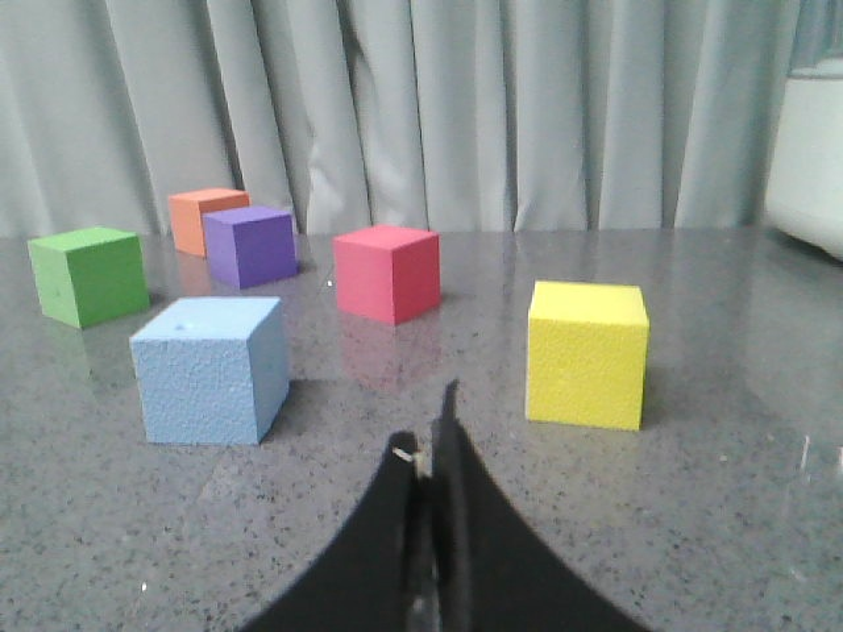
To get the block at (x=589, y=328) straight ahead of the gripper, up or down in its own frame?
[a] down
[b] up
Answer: a
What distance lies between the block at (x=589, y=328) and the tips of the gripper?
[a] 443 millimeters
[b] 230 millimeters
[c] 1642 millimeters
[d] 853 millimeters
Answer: b
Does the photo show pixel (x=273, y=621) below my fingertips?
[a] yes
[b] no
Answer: a
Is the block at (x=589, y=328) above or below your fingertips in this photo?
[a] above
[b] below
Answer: a
